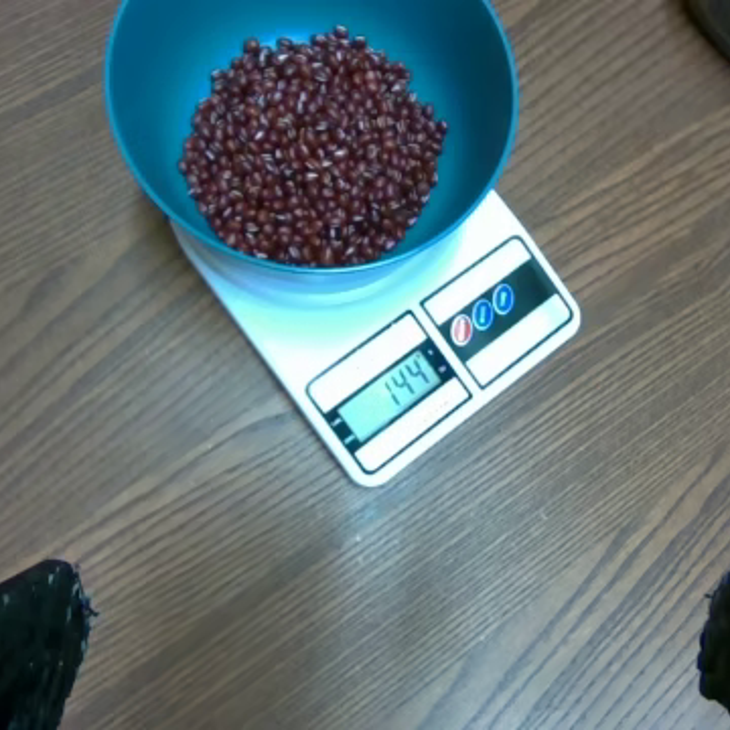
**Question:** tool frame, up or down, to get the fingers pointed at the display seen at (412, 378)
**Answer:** Down

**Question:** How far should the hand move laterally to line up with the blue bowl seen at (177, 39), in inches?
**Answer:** Left by 4.1 in

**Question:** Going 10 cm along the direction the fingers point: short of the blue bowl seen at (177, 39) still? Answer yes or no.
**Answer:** Yes

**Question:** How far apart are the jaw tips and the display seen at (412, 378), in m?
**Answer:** ~0.240 m

